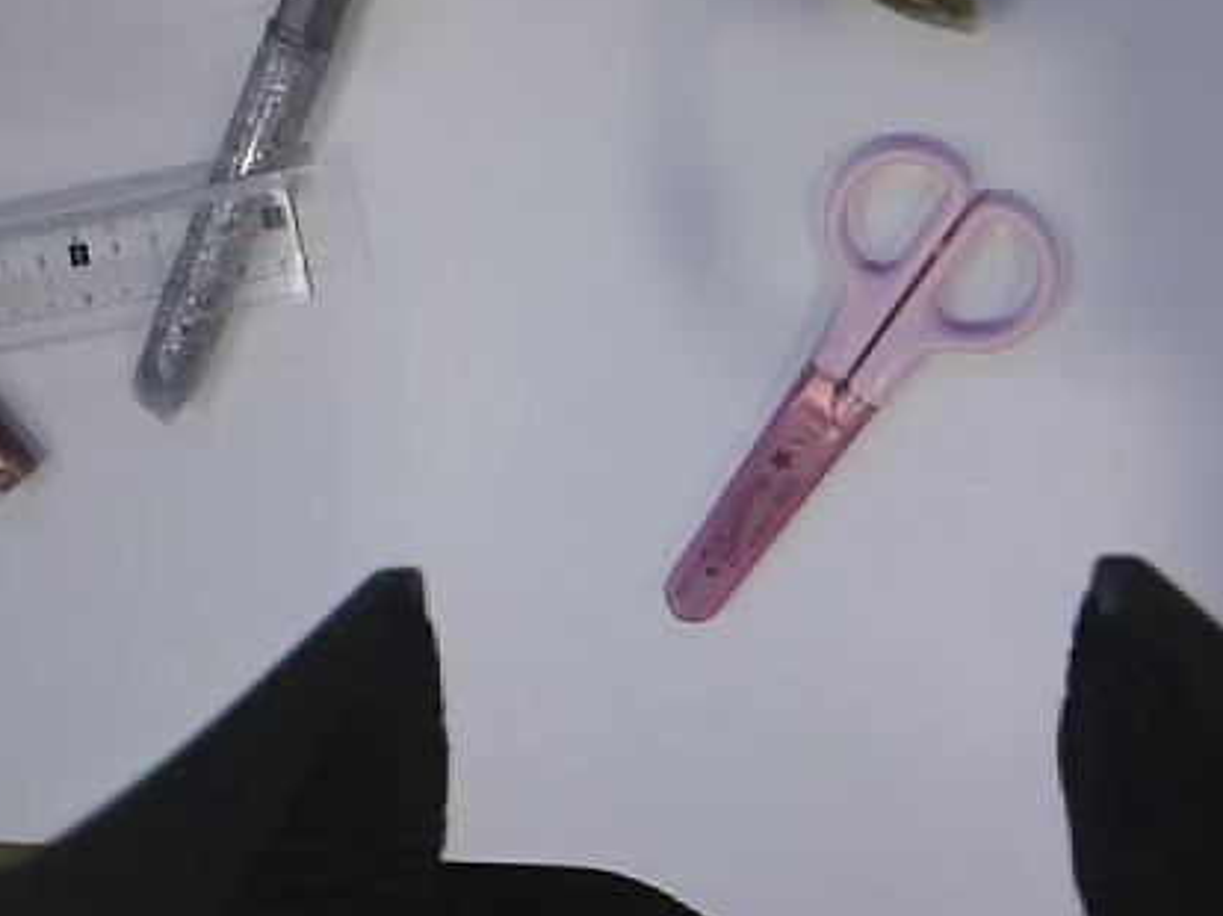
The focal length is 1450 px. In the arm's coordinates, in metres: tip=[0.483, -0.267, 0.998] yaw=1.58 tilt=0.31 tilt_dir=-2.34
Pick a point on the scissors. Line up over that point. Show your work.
Scissors: pixel (893, 317)
Spot straight below the gripper: (931, 224)
Gap right in the image: about -0.007 m
Gap up in the image: about -0.020 m
Image right, in the arm's axes = (cos(yaw), sin(yaw)) = (cos(1.58), sin(1.58)) = (-0.009, 1.000)
Image up, in the arm's axes = (-sin(yaw), cos(yaw)) = (-1.000, -0.009)
Move = gap right * image right + gap up * image up = -0.007 * (-0.009, 1.000) + (-0.020) * (-1.000, -0.009) = (0.020, -0.007) m
Target = tip + move = (0.483, -0.267) + (0.020, -0.007) = (0.503, -0.274) m
Length of the move = sqrt(0.020^2 + (-0.007)^2) = 0.021 m
Lined up to begin with (within 0.02 m)? 0.021 >= 0.02, so no
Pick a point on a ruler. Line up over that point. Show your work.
Ruler: pixel (60, 264)
Spot straight below the gripper: (931, 224)
Gap right in the image: about -0.203 m
Gap up in the image: about -0.014 m
Image right, in the arm's axes = (cos(yaw), sin(yaw)) = (cos(1.58), sin(1.58)) = (-0.009, 1.000)
Image up, in the arm's axes = (-sin(yaw), cos(yaw)) = (-1.000, -0.009)
Move = gap right * image right + gap up * image up = -0.203 * (-0.009, 1.000) + (-0.014) * (-1.000, -0.009) = (0.016, -0.203) m
Target = tip + move = (0.483, -0.267) + (0.016, -0.203) = (0.499, -0.470) m
Length of the move = sqrt(0.016^2 + (-0.203)^2) = 0.204 m
Lined up to begin with (within 0.02 m)? 0.204 >= 0.02, so no
